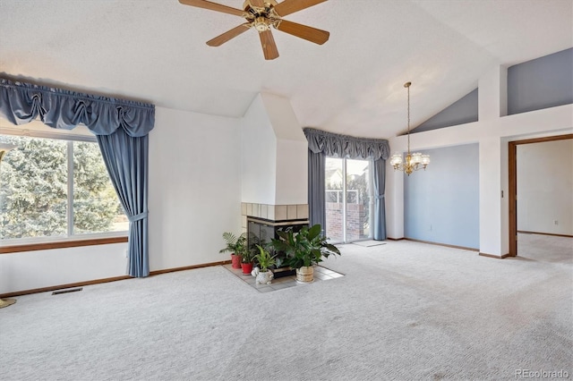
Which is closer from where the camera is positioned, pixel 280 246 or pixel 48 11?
pixel 48 11

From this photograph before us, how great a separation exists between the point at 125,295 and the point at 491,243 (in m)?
6.06

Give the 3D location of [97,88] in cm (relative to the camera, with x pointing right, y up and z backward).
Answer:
(-249, 135, -380)

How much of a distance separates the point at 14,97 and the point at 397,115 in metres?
6.33

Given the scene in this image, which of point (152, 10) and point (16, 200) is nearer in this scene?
point (152, 10)

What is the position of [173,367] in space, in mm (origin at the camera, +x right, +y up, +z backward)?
(-838, -1308, -2133)

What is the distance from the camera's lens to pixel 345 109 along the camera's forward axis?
5.57 metres

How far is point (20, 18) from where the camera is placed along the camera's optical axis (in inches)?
109

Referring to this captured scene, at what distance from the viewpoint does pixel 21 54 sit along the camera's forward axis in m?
3.13

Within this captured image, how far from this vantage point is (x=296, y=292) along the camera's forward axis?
3.62 m

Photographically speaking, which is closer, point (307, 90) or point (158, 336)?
point (158, 336)

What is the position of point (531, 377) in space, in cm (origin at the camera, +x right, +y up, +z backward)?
(169, -130, -199)

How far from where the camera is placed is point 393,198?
283 inches

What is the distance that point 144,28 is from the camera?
10.2 feet

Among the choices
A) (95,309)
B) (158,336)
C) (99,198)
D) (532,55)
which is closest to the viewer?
(158,336)

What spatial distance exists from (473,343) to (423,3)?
3851 mm

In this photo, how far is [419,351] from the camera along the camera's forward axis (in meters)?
2.30

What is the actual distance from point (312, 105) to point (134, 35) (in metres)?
2.92

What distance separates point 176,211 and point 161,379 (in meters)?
2.90

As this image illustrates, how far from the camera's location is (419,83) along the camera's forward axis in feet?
17.4

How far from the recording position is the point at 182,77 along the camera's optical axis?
395cm

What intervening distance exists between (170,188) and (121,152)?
846 mm

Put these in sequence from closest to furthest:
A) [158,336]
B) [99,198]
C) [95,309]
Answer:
[158,336], [95,309], [99,198]
